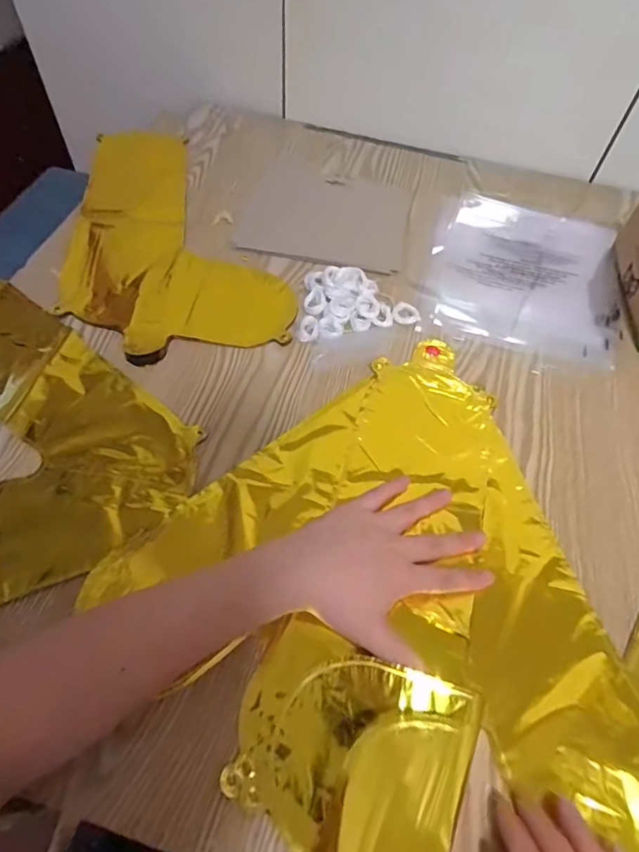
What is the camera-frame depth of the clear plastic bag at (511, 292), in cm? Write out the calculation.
Edge pixels: (431, 258), (619, 305)
Physical size across the view ~ 22.6 cm
Apparent size = sqrt((619 - 431)**2 + (305 - 258)**2) = 194 px
Focal length ~ 500 px
Distance = focal length * physical size / apparent size = 500 * 22.6 / 194 = 58.2 cm
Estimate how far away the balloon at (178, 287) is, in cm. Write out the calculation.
Edge pixels: (56, 305), (298, 305)
Physical size across the view ~ 28.3 cm
Apparent size = 298 - 56 = 242 px
Distance = focal length * physical size / apparent size = 500 * 28.3 / 242 = 58.5 cm
